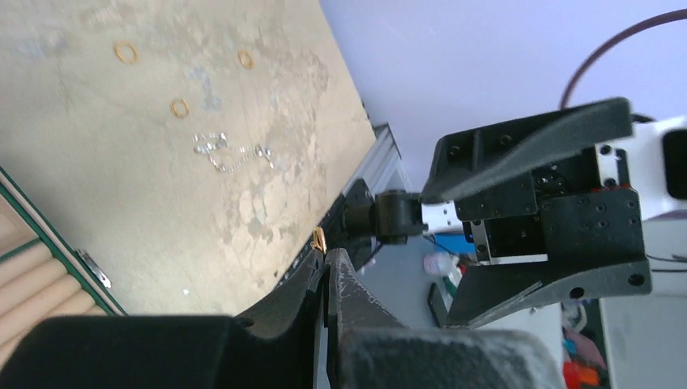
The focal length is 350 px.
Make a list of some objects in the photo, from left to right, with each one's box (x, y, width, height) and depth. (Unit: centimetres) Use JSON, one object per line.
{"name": "small silver metal clip", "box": [75, 249, 37, 40], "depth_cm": 25.9}
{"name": "silver chain necklace", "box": [194, 132, 80, 41], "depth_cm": 42.6}

